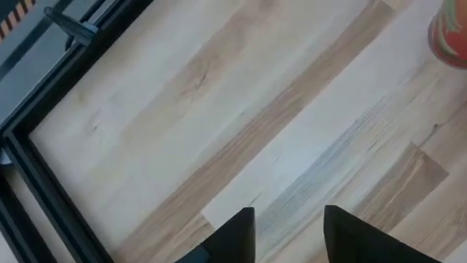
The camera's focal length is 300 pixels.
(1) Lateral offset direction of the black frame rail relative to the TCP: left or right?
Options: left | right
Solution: left
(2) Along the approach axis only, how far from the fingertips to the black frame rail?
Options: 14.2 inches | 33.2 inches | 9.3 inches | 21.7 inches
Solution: 9.3 inches
